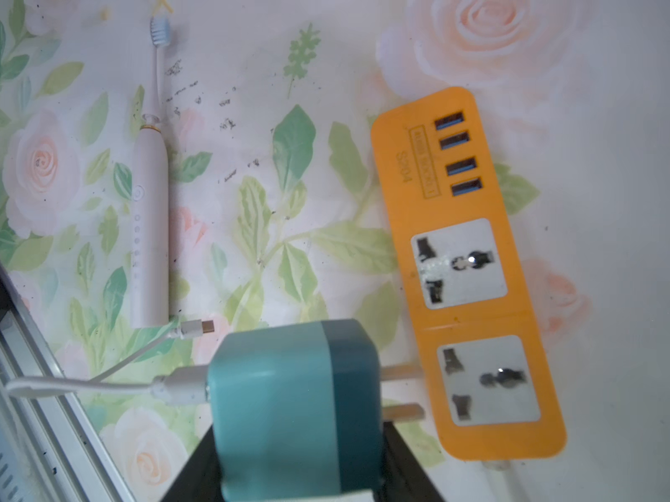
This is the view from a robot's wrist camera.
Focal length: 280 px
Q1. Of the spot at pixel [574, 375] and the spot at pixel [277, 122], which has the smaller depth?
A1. spot at pixel [574, 375]

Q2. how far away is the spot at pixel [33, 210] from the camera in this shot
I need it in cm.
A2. 23.6

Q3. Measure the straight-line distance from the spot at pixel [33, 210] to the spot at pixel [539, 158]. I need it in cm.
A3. 40.1

